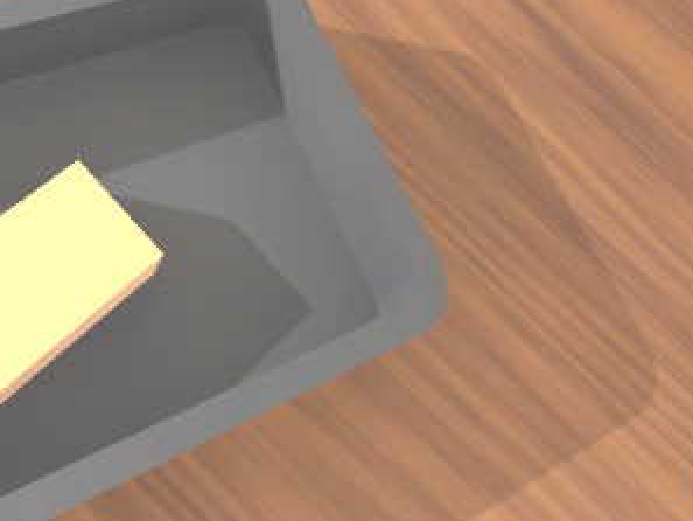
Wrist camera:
which nearer point column 542, row 281 or point column 610, row 22: Point column 542, row 281.
point column 502, row 435 distance from lens: 20.7cm.
range point column 502, row 435 to point column 542, row 281: 4.1cm.
depth at point column 619, row 272: 23.1cm.
